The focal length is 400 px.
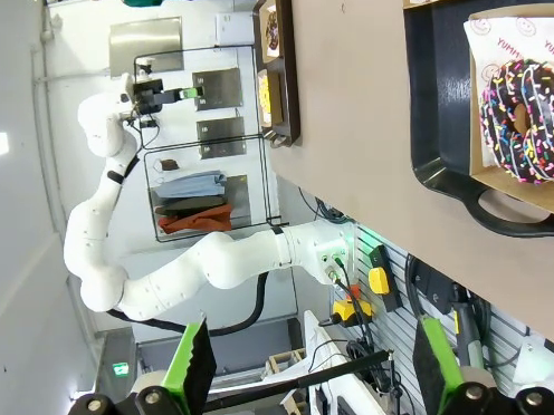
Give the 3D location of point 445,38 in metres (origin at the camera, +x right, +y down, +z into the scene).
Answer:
(0.172, -0.178, 0.371)

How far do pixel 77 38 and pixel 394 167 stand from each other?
4.506 m

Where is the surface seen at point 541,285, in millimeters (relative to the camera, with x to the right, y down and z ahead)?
(234, 68, 301)

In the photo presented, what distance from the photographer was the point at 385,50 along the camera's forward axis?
1.640ft

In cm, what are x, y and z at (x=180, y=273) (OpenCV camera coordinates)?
(-24.6, 16.6, 99.8)

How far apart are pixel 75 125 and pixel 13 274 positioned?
1.927 m

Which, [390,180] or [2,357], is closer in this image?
[390,180]

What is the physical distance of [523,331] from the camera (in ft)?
1.568

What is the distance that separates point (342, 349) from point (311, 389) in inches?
14.85

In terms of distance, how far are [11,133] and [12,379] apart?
6.794ft

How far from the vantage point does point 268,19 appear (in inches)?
34.95

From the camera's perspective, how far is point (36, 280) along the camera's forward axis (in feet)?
10.487

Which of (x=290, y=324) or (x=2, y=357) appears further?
(x=290, y=324)

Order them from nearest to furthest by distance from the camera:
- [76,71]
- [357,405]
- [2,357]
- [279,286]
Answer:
[357,405] < [2,357] < [76,71] < [279,286]

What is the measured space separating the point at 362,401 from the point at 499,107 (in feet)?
2.978

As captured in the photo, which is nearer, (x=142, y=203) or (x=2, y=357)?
(x=2, y=357)

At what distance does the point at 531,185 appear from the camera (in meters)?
0.280

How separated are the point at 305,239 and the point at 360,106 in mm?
533

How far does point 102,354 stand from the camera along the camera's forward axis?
432.0cm

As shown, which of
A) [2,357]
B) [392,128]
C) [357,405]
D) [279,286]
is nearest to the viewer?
[392,128]

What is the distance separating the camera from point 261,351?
4775mm

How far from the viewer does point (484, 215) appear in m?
0.324

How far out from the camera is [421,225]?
1.600 feet
